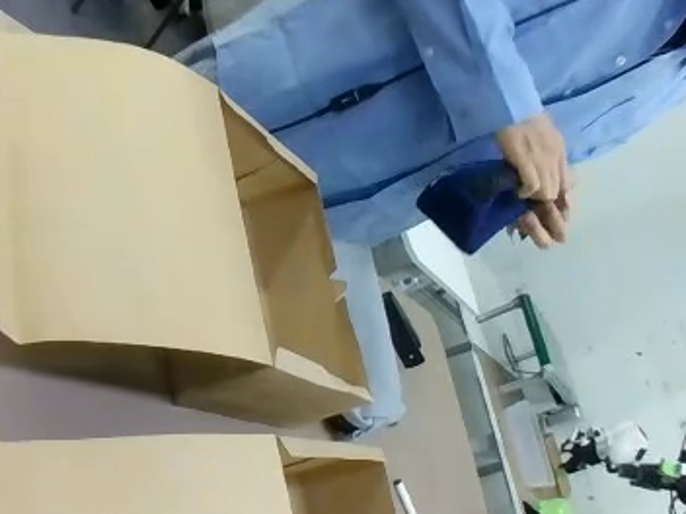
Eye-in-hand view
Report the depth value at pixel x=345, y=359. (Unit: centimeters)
Estimated at 64.2 cm.

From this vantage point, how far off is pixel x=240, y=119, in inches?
Pixel x=240, y=119 sits about 23.3 in away.

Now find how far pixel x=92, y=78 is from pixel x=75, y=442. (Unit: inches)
That's roughly 9.4 in.

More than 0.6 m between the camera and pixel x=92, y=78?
No

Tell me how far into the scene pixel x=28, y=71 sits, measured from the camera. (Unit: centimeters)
Roughly 40.4 cm.

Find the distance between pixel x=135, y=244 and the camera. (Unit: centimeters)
The camera is 39.9 cm from pixel x=135, y=244.

